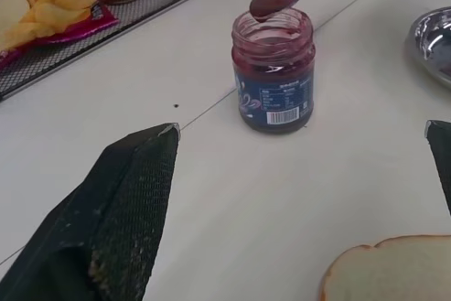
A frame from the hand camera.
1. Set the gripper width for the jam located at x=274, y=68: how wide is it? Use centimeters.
It's about 5.4 centimeters across.
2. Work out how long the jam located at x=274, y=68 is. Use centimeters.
Approximately 8.4 centimeters.
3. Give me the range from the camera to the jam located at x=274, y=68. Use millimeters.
Looks like 229 millimeters.
